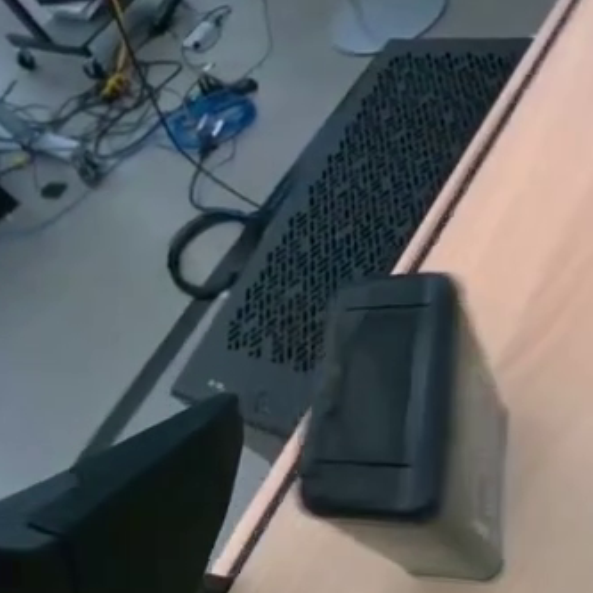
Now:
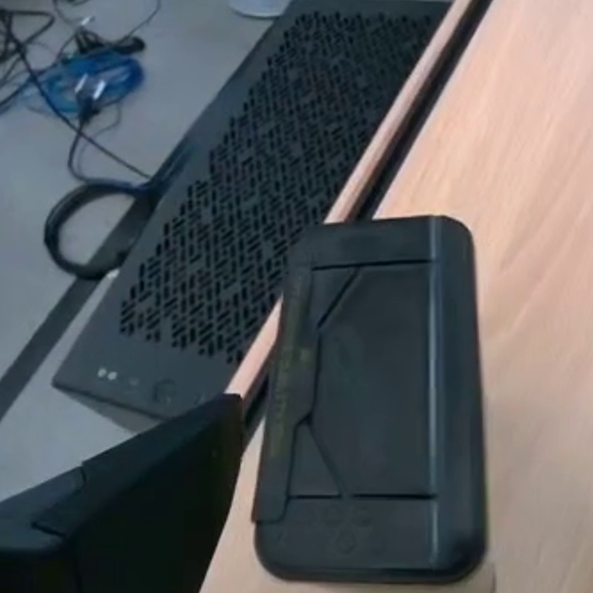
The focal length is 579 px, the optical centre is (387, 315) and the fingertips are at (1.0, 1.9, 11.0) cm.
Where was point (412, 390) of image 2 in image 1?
[403, 394]
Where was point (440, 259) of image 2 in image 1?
[432, 303]
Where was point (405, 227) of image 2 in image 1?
[409, 281]
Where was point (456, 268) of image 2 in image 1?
[445, 309]
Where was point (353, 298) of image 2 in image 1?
[370, 331]
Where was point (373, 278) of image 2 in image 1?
[384, 318]
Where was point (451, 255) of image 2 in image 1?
[441, 300]
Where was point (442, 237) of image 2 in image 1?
[434, 288]
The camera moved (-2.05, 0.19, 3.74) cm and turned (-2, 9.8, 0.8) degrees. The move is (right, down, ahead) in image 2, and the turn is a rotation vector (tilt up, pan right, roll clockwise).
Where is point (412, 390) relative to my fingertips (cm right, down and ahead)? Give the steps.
Match in image 1: (403, 394)
Lens distortion: small
With the camera's turn undone = (403, 394) rotated by (2, -9.8, -0.8) degrees = (304, 375)
Shift in x = 304 - 412 = -108 px
Pixels from centre = 304 - 387 = -83 px
Depth = (focal length * move right - pixels from centre * move ahead) / shift = (579 * (-2.05) - (-83) * 3.74) / (-108) = (-1186.95 - (-310.42)) / (-108) = -876.53 / (-108) = 8.1 cm
Right of the camera = (x - centre x) * depth / focal length = (412 - 387) * 8.1 / 579 = 0.3 cm
Down from the camera = (y - centre y) * depth / focal length = (390 - 315) * 8.1 / 579 = 1.0 cm
Offset = (right, down, depth) - fingertips = (0.3, 1.0, 8.1) - (1.0, 1.9, 11.0) = (-0.7, -0.9, -2.9) cm
Between the fingers? maybe
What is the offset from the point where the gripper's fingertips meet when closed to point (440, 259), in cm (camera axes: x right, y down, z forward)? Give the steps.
Match in image 1: (432, 303)
Lens distortion: small
With the camera's turn undone = (432, 303) rotated by (2, -9.8, -0.8) degrees = (332, 283)
Shift in x = 332 - 440 = -108 px
Pixels from centre = 332 - 387 = -55 px
Depth = (focal length * move right - pixels from centre * move ahead) / shift = (579 * (-2.05) - (-55) * 3.74) / (-108) = (-1186.95 - (-205.7)) / (-108) = -981.25 / (-108) = 9.1 cm
Right of the camera = (x - centre x) * depth / focal length = (440 - 387) * 9.1 / 579 = 0.8 cm
Down from the camera = (y - centre y) * depth / focal length = (259 - 315) * 9.1 / 579 = -0.9 cm
Offset = (right, down, depth) - fingertips = (0.8, -0.9, 9.1) - (1.0, 1.9, 11.0) = (-0.2, -2.8, -1.9) cm
Between the fingers? no
